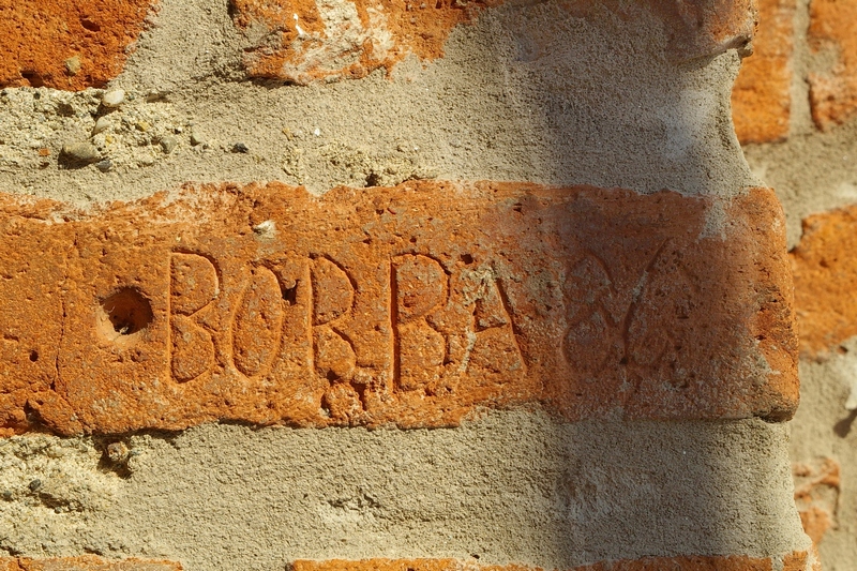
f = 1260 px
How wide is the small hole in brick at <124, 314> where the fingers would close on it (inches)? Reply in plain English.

Width-wise, the small hole in brick at <124, 314> comes in at 0.6 inches.

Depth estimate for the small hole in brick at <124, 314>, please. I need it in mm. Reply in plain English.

The depth of the small hole in brick at <124, 314> is 339 millimetres.

